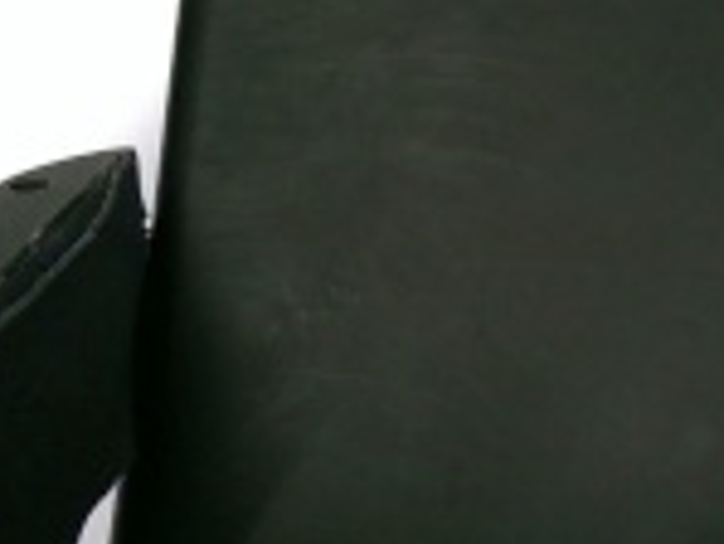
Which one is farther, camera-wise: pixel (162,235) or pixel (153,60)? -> Pixel (153,60)
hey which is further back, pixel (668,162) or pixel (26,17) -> Pixel (26,17)
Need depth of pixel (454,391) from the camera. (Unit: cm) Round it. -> About 8 centimetres
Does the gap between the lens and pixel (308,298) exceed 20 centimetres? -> Nope
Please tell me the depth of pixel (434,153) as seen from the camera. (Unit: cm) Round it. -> About 9 centimetres
